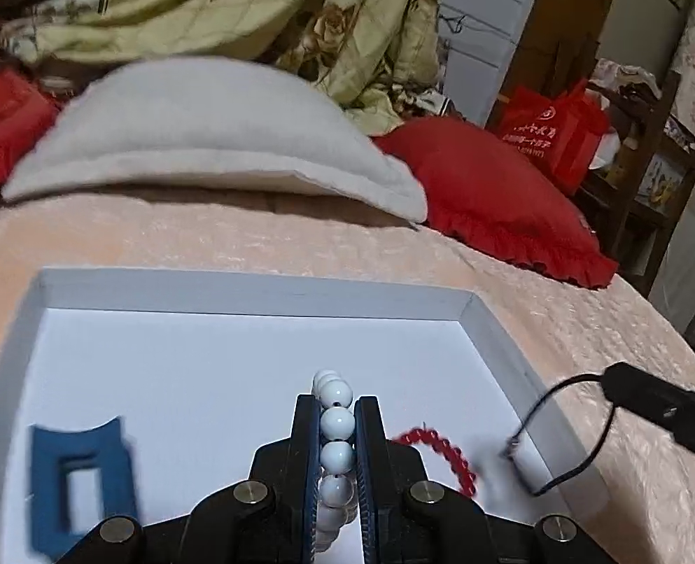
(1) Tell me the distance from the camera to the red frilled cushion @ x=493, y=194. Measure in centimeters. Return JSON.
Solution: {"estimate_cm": 54}
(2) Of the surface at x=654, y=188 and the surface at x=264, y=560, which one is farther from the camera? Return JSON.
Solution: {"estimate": "surface at x=654, y=188"}
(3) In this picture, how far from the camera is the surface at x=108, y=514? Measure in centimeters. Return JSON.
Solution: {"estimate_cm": 13}
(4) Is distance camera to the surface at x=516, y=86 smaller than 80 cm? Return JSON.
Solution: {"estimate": false}
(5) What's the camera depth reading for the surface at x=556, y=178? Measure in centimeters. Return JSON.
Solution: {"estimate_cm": 108}
